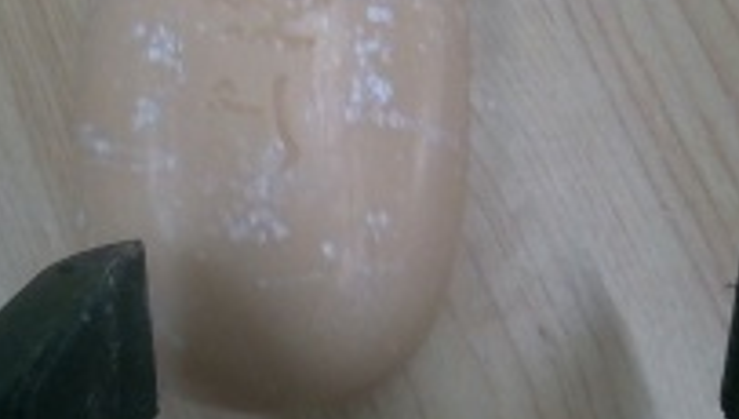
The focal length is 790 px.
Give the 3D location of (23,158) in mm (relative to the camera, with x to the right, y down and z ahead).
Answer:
(-58, -9, 134)

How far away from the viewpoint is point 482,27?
13.8 cm

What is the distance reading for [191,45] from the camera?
10.9 cm

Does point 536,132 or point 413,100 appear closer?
point 413,100

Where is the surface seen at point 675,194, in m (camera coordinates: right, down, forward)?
(0.051, -0.002, 0.131)

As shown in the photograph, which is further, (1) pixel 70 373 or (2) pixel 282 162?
(2) pixel 282 162

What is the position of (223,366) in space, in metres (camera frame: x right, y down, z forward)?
(-0.019, 0.021, 0.106)

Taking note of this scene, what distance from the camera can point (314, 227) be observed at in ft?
0.341

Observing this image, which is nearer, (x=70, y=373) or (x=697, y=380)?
(x=70, y=373)

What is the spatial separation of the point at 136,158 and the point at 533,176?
0.064 metres

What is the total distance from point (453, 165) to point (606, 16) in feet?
0.159

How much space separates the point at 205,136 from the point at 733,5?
95 mm

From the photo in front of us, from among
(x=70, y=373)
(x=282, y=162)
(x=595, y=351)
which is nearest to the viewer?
(x=70, y=373)

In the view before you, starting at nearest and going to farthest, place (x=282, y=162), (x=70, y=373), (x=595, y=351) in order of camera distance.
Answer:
(x=70, y=373), (x=282, y=162), (x=595, y=351)

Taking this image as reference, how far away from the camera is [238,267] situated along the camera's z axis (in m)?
0.103

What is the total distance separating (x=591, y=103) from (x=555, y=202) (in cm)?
1.8

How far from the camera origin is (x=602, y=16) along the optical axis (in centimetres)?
13.9

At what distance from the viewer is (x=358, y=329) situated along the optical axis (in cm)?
10.5

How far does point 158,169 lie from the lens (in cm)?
10.6

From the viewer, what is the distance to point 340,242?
104 mm

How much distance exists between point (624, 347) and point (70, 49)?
10.6 centimetres

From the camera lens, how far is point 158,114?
0.107m

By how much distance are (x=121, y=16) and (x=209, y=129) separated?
0.071 ft
